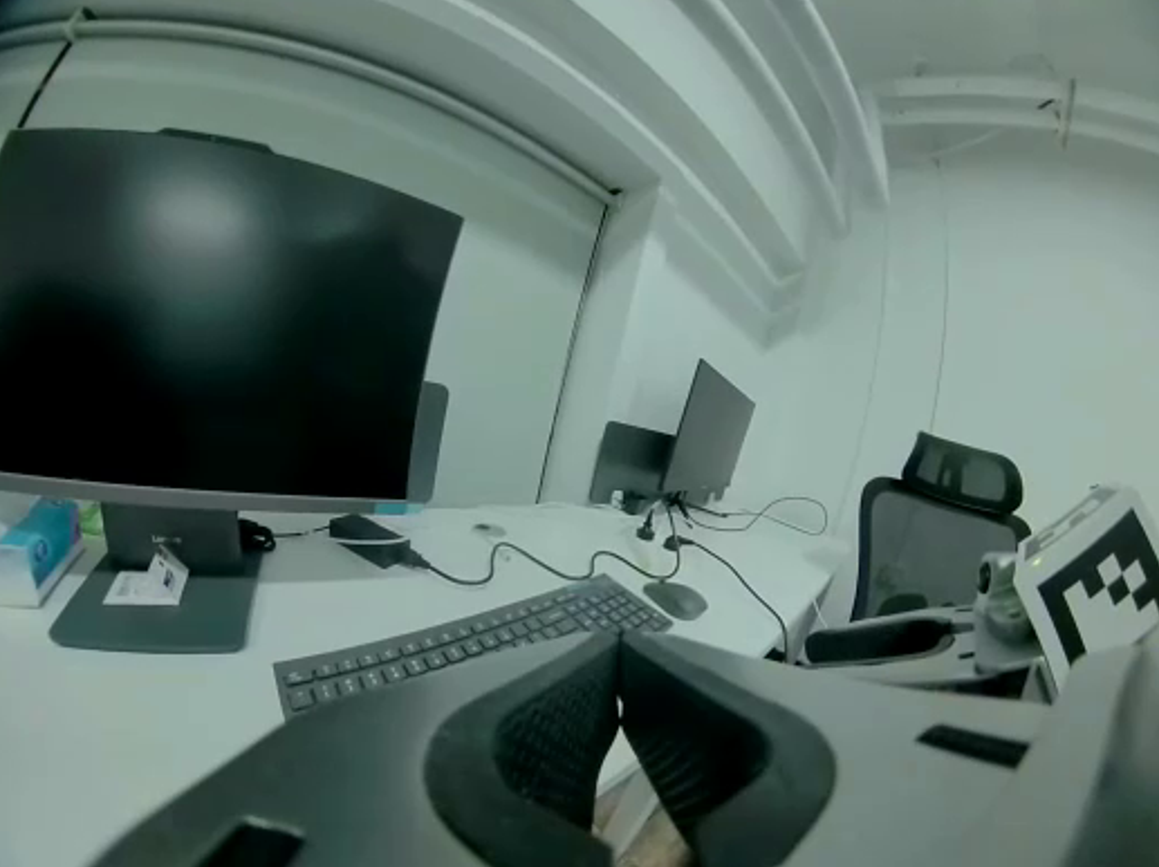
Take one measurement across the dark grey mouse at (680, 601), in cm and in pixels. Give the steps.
Physical size ≈ 9.9 cm
Opposite edges: (647, 585), (703, 613)
Size in pixels = √((703 - 647)² + (613 - 585)²) = 63 px
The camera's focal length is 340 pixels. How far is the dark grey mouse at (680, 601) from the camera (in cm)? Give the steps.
Depth = focal length · physical size / size in pixels = 340 · 9.9 / 63 = 53.4 cm
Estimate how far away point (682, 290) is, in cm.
108.2
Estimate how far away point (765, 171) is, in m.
1.04
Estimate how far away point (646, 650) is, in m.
0.09
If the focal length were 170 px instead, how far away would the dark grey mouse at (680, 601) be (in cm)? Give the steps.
Depth = focal length · physical size / size in pixels = 170 · 9.9 / 63 = 26.7 cm
